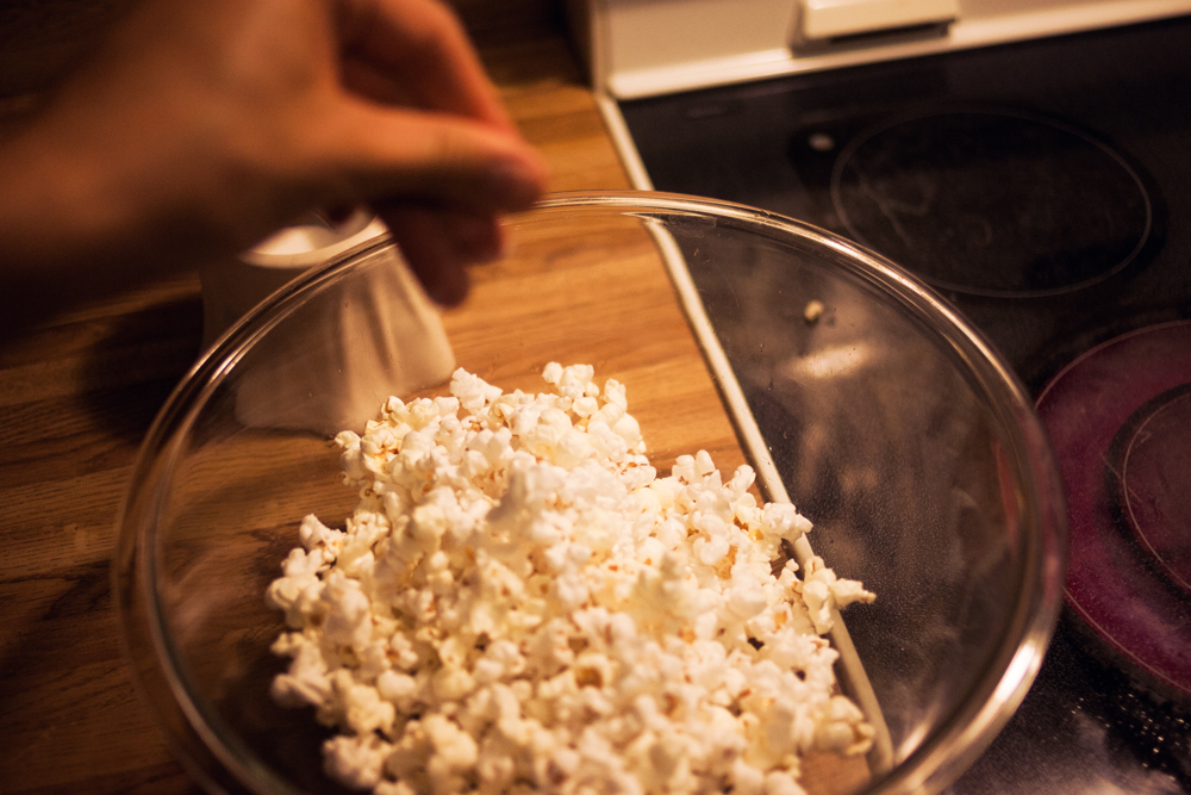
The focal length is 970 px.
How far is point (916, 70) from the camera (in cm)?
51.3
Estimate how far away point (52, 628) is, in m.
0.337
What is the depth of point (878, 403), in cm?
35.3
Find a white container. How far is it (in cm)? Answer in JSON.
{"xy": [334, 330], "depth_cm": 34.8}
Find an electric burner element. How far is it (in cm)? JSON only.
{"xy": [991, 202], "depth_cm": 45.5}
